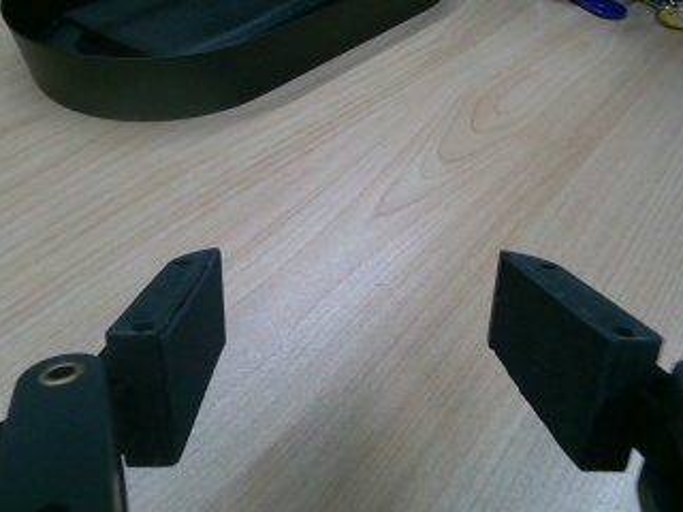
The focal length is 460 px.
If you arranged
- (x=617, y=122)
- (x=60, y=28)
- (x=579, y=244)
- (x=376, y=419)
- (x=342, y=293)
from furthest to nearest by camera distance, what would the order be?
(x=60, y=28), (x=617, y=122), (x=579, y=244), (x=342, y=293), (x=376, y=419)

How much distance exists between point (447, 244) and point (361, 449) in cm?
8.2

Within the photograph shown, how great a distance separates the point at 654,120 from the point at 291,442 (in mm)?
232

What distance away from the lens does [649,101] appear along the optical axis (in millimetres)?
246

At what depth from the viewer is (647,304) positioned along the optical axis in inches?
6.38

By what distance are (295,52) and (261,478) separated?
19.5 centimetres

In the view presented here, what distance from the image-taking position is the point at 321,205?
0.599 feet

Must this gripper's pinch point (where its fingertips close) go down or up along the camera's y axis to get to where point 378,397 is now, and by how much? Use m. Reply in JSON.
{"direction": "down", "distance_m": 0.033}

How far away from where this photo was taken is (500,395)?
0.448ft

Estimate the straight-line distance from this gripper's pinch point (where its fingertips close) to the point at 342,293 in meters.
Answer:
0.043

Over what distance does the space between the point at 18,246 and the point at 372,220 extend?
130 mm

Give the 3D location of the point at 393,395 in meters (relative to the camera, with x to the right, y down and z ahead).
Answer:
(0.015, 0.040, 0.134)

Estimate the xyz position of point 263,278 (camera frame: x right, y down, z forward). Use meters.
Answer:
(-0.027, 0.008, 0.158)

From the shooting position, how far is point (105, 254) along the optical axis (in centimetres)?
15.9

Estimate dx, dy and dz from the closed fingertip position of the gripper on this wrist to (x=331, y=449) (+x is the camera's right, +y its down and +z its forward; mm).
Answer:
(-5, 44, 10)

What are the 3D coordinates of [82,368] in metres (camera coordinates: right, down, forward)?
(-0.037, 0.016, 0.064)

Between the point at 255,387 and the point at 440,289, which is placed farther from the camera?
the point at 440,289

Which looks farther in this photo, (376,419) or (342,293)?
(342,293)

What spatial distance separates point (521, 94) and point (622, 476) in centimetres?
18.8

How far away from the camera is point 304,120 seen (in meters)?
0.218

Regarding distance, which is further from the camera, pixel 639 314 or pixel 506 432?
pixel 639 314

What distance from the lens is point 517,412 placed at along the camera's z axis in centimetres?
13.4

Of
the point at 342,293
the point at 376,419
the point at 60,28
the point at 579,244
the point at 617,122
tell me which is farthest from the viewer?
the point at 60,28

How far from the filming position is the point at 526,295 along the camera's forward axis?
0.289 feet

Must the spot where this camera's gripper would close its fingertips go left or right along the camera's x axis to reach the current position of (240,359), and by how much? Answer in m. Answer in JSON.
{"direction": "left", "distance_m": 0.033}

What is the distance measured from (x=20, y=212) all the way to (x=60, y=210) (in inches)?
0.60

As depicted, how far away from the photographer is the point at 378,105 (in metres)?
0.231
